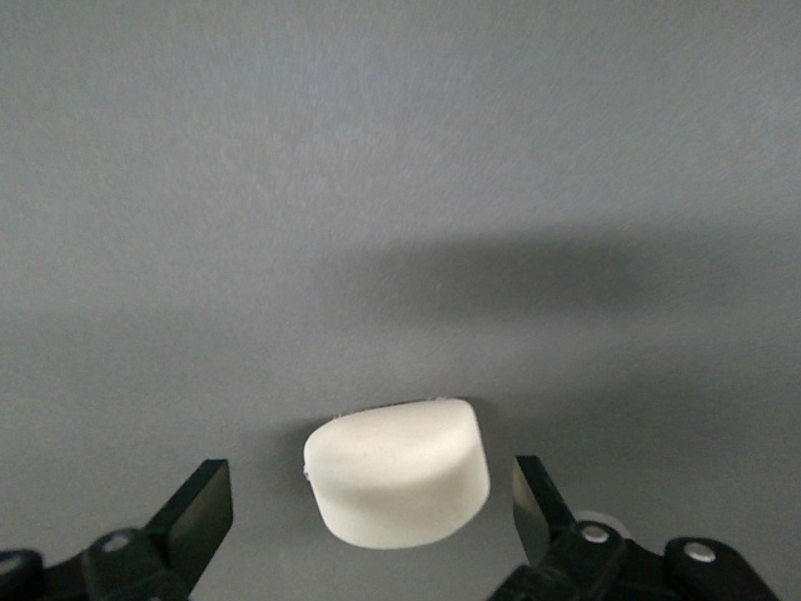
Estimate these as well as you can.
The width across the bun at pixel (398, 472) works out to 62 mm.
